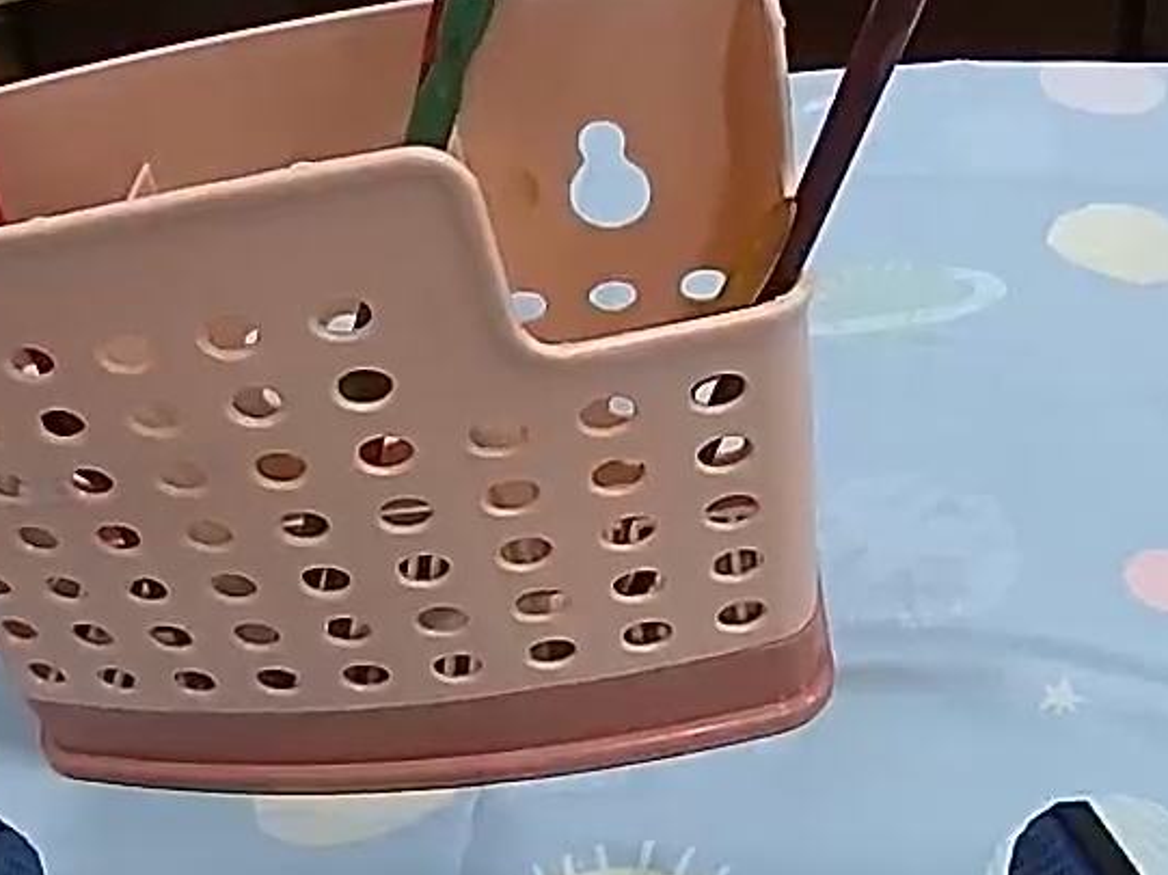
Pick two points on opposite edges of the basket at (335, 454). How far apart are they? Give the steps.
True size ≈ 15.9 cm
Opposite edges: (250, 33), (379, 787)
Size in pixels = √((379 - 250)² + (787 - 33)²) = 765 px
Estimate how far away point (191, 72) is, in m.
0.248
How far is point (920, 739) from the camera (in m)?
0.270
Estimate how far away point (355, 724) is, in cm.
27.8
